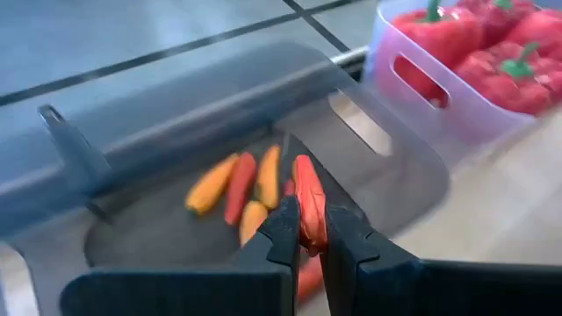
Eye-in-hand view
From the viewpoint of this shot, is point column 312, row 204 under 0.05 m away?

No

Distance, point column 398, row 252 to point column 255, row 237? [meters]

Somewhere around 0.034 m.

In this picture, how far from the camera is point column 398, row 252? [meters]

Approximately 0.063 m.

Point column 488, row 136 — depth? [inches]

7.6 in, roughly.

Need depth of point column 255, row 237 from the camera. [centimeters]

7.1 cm or so.

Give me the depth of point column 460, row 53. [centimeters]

Close to 21.2 cm.

